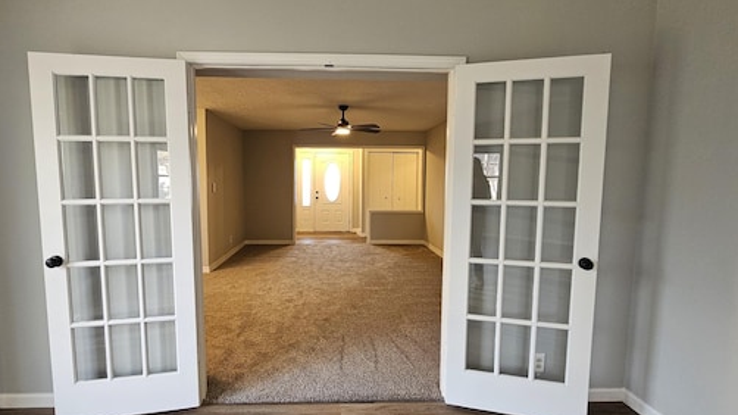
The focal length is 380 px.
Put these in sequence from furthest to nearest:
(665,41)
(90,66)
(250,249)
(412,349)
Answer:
(250,249) > (412,349) > (665,41) > (90,66)

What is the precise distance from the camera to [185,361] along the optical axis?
2.19m

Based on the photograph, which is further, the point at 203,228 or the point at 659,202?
the point at 203,228

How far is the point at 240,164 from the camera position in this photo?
784 cm

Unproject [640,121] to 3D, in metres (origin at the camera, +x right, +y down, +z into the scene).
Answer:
(1.61, -0.51, 2.41)

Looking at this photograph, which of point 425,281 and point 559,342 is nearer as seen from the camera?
point 559,342

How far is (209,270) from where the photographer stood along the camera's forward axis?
18.2 ft

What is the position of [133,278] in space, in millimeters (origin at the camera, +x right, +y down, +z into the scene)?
(-1429, 432, 2168)

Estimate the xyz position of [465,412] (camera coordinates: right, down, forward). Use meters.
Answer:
(0.58, 1.26, 2.33)

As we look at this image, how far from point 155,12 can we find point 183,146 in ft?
2.66

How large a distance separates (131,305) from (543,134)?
2.62m

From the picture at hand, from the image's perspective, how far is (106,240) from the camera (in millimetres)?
2104

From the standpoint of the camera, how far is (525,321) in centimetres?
234

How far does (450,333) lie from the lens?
2389mm

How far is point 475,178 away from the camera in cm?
236

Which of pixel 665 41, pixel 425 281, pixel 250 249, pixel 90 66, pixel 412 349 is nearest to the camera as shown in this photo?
pixel 90 66

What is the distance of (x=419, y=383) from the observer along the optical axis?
8.51 feet

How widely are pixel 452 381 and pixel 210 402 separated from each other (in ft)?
5.00

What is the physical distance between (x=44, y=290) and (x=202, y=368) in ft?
3.50

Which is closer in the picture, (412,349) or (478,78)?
(478,78)

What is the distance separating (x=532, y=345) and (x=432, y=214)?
5672 mm

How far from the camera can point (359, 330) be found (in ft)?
11.5

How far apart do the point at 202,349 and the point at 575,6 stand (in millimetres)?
3073
